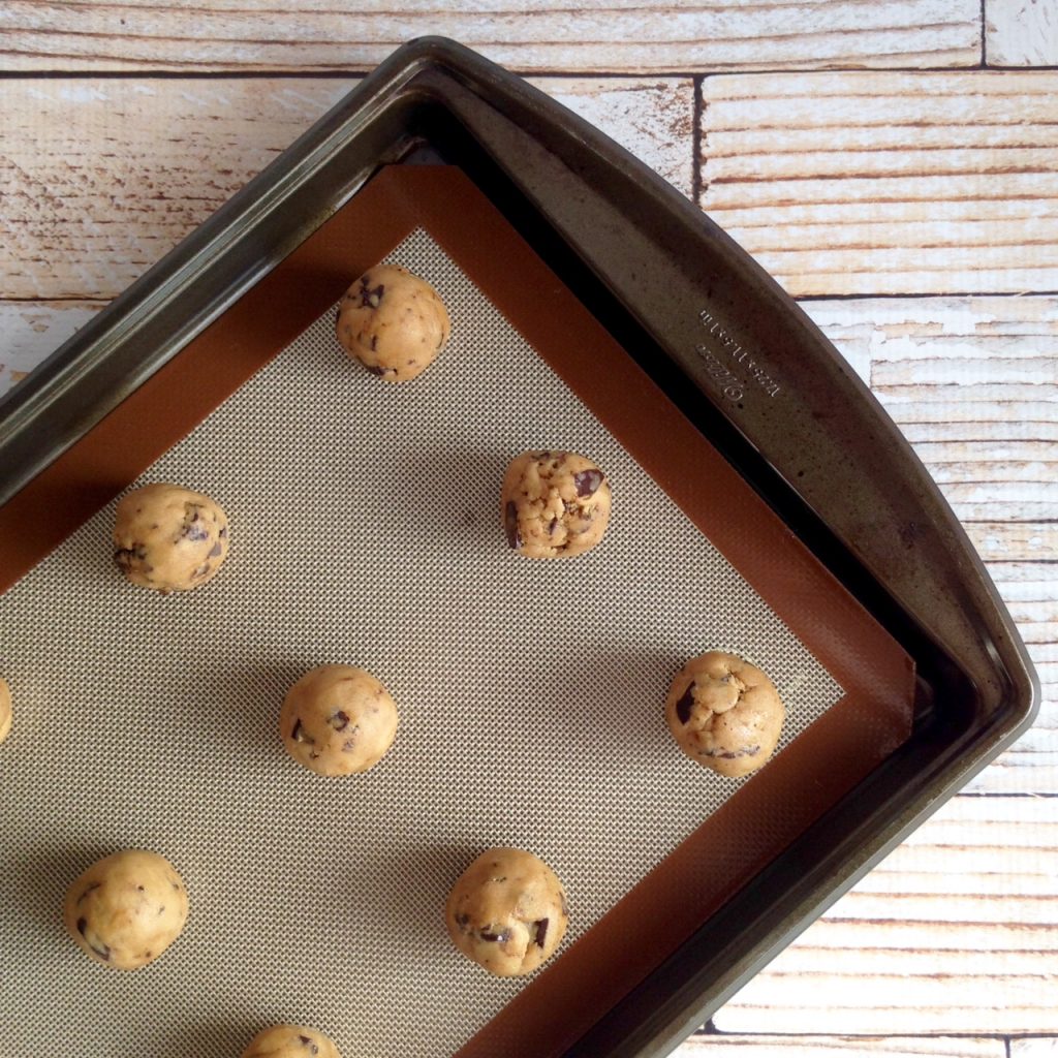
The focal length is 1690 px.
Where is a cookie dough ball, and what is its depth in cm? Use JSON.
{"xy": [507, 912], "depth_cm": 57.6}
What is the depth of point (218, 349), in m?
0.599
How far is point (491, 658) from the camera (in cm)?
60.5
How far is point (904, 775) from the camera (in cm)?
59.1
